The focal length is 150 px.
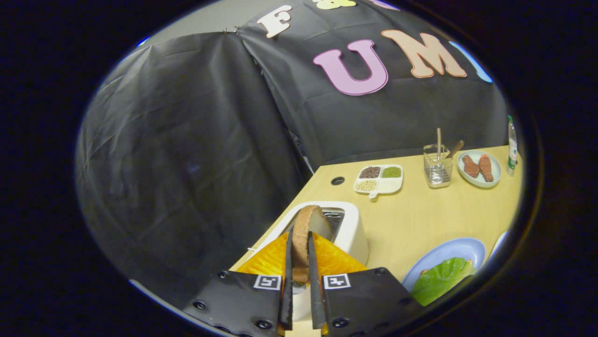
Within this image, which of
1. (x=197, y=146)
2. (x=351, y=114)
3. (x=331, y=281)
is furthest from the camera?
(x=351, y=114)

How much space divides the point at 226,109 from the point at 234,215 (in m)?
0.54

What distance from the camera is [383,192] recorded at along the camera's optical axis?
431 millimetres

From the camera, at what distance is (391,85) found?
50.1 centimetres

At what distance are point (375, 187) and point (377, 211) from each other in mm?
108

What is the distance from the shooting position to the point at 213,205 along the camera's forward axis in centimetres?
53.1

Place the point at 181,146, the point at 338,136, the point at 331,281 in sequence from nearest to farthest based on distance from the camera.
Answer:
the point at 331,281
the point at 181,146
the point at 338,136

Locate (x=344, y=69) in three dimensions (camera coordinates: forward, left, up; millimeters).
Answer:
(562, -203, 589)

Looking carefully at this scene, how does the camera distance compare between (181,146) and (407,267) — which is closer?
(407,267)

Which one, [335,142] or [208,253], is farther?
[335,142]

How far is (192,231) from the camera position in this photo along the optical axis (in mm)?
444

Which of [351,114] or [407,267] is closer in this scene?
[407,267]

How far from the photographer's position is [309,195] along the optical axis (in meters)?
0.61

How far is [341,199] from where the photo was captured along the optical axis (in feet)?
1.68

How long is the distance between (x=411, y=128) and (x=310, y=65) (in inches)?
25.18

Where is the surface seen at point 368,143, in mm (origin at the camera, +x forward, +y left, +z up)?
(743, -346, 187)

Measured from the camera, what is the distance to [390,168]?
0.52 meters

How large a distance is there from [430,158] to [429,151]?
0.06 m

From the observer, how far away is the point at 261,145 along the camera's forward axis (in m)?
0.69

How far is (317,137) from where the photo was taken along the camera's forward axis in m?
0.86

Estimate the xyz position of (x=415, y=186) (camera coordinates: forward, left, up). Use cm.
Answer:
(39.7, -36.2, -4.3)

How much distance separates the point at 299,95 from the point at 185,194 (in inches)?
31.08

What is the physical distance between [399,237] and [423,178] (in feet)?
0.89
